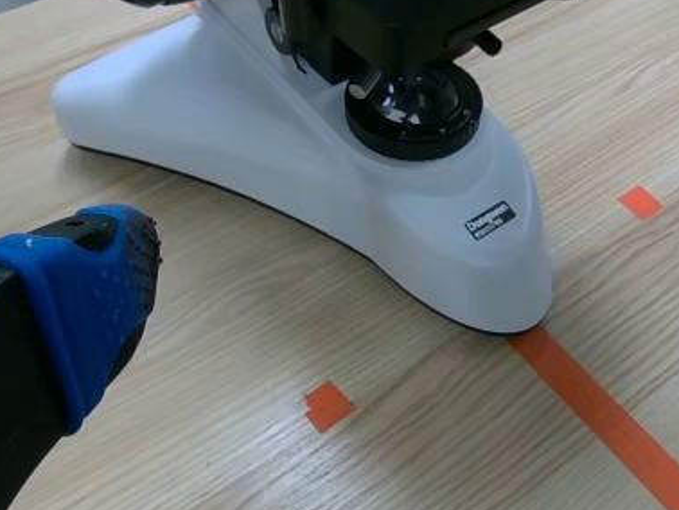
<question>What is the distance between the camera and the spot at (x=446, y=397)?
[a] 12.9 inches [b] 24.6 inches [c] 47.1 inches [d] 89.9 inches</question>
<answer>a</answer>
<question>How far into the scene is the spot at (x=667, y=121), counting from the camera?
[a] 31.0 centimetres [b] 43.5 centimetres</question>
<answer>b</answer>
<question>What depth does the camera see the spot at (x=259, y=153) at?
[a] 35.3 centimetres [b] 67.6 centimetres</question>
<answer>a</answer>
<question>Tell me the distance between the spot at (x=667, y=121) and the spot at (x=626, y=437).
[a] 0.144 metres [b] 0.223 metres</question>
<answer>b</answer>
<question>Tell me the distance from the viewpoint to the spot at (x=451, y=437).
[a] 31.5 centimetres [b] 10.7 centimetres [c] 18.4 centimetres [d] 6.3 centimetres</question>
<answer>a</answer>
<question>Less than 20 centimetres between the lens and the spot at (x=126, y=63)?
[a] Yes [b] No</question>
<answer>b</answer>
